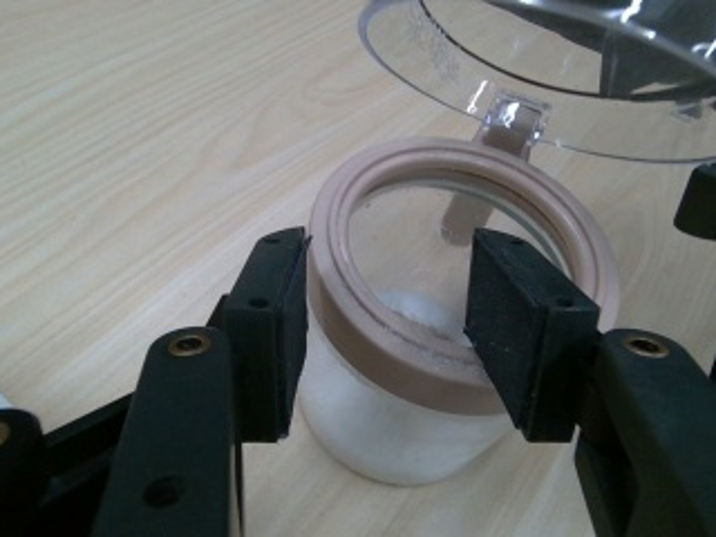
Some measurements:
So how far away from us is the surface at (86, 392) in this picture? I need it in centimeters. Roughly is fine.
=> 18 cm
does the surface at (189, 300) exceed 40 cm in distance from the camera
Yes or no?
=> no
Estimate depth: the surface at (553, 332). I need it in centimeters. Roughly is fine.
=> 8 cm
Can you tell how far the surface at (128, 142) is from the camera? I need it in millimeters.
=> 260 mm
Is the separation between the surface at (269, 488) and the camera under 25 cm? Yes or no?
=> yes
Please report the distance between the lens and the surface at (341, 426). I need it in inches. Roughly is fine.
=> 6 in
